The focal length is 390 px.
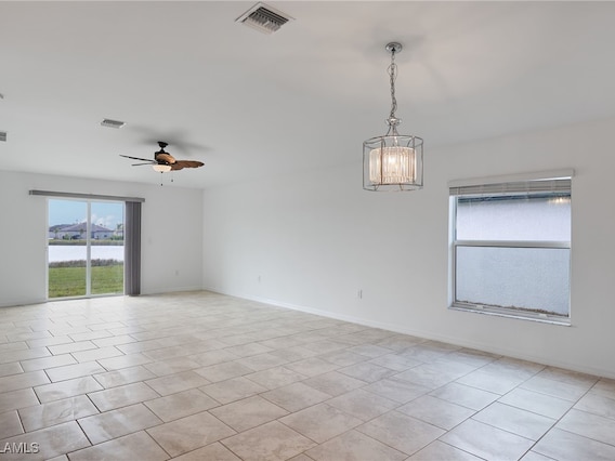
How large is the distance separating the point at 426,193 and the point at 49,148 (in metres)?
4.99

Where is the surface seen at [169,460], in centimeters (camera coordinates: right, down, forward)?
(-79, 131, 224)

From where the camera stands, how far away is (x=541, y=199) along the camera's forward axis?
4162mm

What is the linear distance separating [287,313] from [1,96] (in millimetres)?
4635

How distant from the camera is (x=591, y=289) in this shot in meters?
3.73

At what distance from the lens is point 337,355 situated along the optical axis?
425cm

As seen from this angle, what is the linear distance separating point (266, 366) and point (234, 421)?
3.82ft

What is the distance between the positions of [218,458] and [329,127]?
10.4 ft

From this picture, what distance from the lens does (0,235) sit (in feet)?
22.5

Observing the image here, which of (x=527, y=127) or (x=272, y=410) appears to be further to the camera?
(x=527, y=127)

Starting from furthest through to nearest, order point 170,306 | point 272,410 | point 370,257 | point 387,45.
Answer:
point 170,306
point 370,257
point 272,410
point 387,45

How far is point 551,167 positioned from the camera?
3.98 meters

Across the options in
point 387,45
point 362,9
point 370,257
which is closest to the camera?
point 362,9

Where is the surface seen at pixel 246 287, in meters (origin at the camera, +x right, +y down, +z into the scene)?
(-1.25, 1.16, 7.99)

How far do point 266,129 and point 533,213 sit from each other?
3042 mm

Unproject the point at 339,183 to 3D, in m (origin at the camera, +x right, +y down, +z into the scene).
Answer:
(0.50, -0.73, 6.07)

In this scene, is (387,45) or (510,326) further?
(510,326)

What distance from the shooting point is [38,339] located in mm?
4794

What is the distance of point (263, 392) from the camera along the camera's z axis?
10.6 feet

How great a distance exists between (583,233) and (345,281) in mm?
3106

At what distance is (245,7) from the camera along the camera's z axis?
2.03 metres

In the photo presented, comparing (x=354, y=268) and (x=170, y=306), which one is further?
(x=170, y=306)

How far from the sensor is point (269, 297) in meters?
7.39
